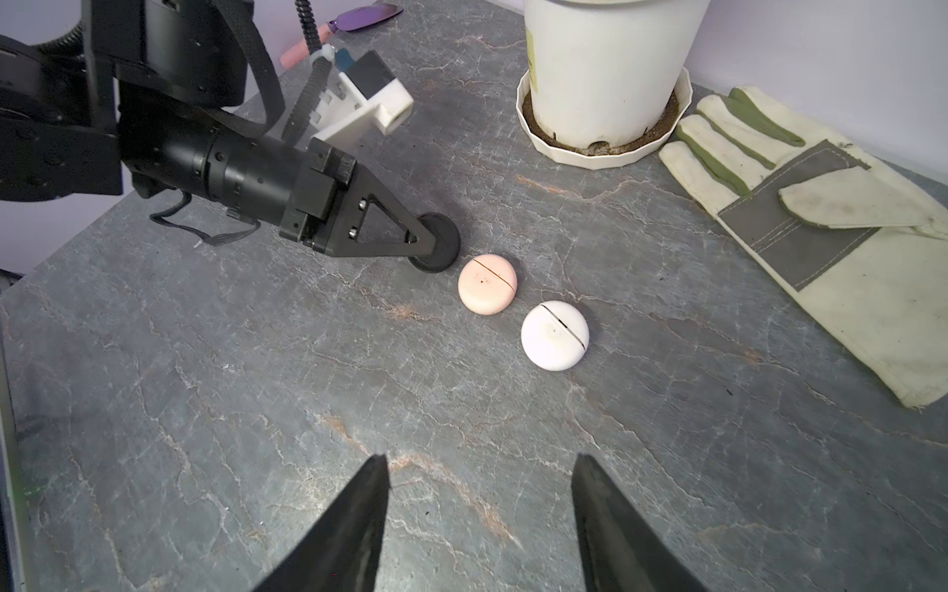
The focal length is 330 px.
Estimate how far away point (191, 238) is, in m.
0.385
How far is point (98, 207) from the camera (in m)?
0.442
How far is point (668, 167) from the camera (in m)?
0.295
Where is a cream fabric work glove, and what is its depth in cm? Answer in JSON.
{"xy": [821, 205], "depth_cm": 25.6}
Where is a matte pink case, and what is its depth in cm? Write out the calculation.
Position in the image: (488, 284)
Opposite edges: (487, 254), (487, 315)
Apparent size = 315 - 254 = 61 px
True size ~ 4.9 cm
Depth = focal length * true size / apparent size = 330 * 4.9 / 61 = 26.5 cm
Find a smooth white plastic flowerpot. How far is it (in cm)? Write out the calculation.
Position in the image: (605, 67)
Opposite edges: (528, 75), (678, 75)
Apparent size = 678 - 528 = 150 px
True size ~ 12.3 cm
Depth = focal length * true size / apparent size = 330 * 12.3 / 150 = 27.1 cm
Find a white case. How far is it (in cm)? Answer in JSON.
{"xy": [554, 336], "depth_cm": 24.5}
